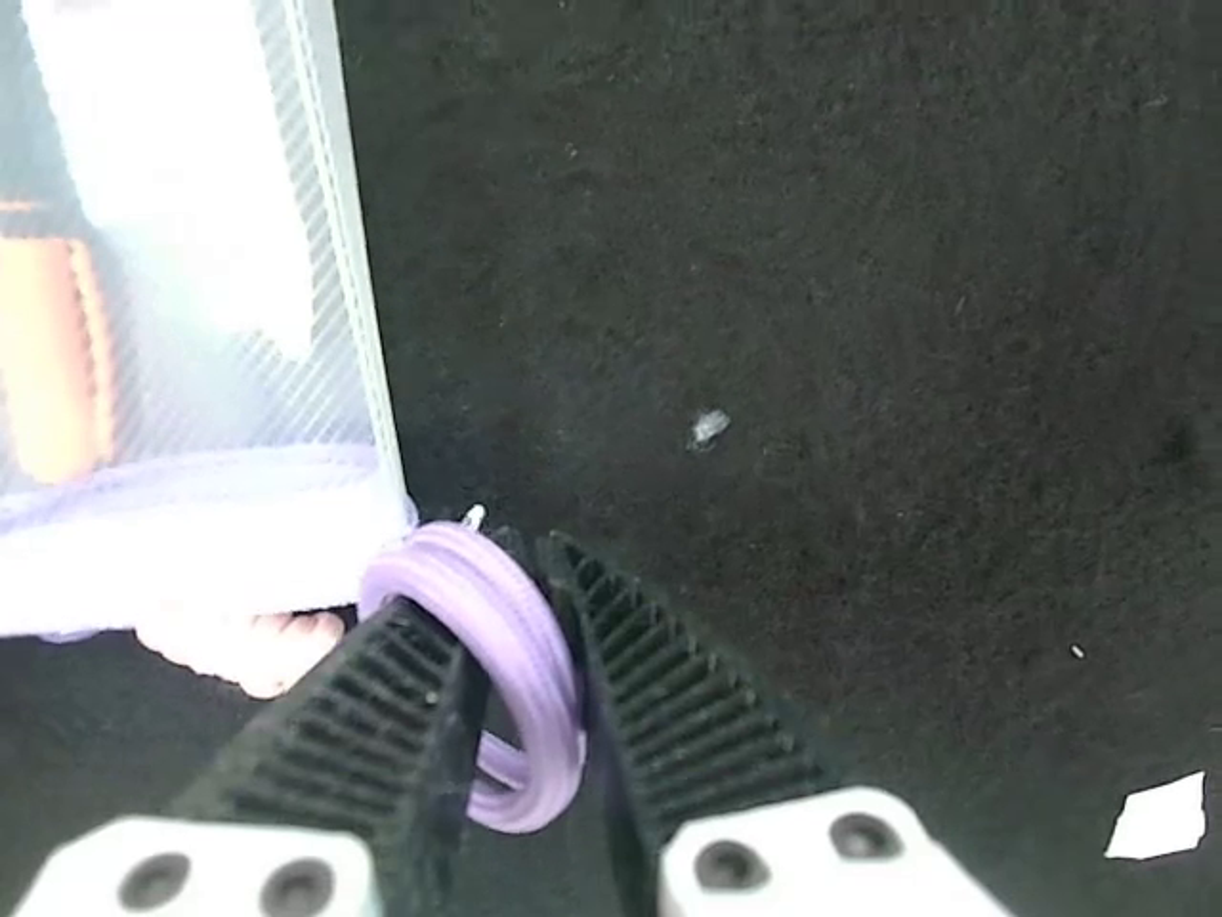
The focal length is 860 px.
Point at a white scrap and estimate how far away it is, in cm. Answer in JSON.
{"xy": [1159, 820], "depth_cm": 21.7}
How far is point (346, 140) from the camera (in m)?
0.152
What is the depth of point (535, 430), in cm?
17.1
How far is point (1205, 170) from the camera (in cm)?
16.8
